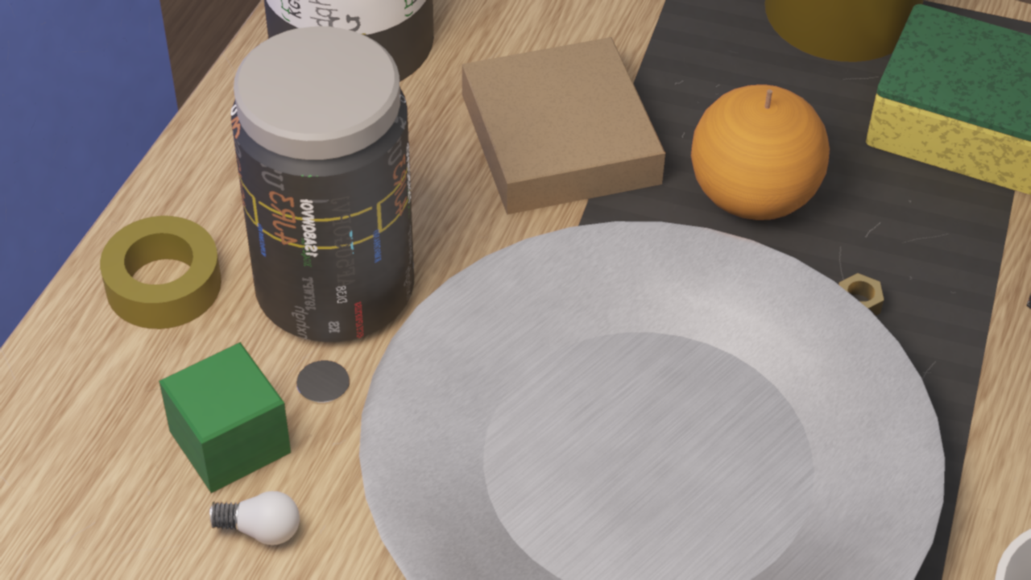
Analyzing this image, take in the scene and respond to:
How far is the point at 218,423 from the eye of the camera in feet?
2.63

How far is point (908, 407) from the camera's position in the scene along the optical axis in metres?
0.84

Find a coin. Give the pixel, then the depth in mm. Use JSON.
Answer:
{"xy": [323, 382], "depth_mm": 864}

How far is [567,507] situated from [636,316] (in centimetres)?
11.0

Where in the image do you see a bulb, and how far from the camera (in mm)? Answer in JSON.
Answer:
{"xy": [258, 517], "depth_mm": 796}

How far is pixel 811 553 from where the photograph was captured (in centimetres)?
80.2

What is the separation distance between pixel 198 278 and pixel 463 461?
0.16m

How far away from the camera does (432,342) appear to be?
86.0 centimetres

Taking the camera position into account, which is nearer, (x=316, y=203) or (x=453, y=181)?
(x=316, y=203)

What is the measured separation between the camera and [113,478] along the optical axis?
32.72 inches

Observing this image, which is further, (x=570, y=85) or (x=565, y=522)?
(x=570, y=85)

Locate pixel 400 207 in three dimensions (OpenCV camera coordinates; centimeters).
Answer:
(-5.0, -3.6, 83.7)

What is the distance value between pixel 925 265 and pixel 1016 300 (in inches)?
1.80

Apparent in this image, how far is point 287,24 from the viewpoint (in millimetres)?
966

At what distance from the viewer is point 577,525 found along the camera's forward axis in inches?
32.03

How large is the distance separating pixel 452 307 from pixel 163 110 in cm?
59.1

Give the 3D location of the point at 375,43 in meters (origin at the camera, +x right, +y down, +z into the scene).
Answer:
(-0.060, -0.105, 0.815)

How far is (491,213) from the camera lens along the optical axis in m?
0.94
